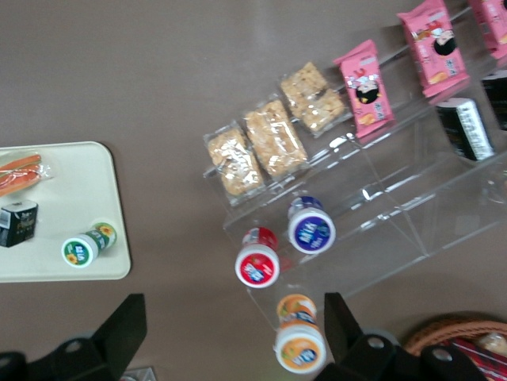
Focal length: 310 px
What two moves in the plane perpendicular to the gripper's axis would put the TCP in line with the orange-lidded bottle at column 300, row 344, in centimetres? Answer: It's 5.7 cm right and 13.9 cm down in the gripper's frame.
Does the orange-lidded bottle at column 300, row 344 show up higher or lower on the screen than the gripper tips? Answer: In the 2D image, the orange-lidded bottle at column 300, row 344 appears lower than the gripper tips.
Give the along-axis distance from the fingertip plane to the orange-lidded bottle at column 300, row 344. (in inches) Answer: The orange-lidded bottle at column 300, row 344 is 6.5 in ahead.
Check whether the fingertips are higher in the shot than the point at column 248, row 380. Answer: Yes.
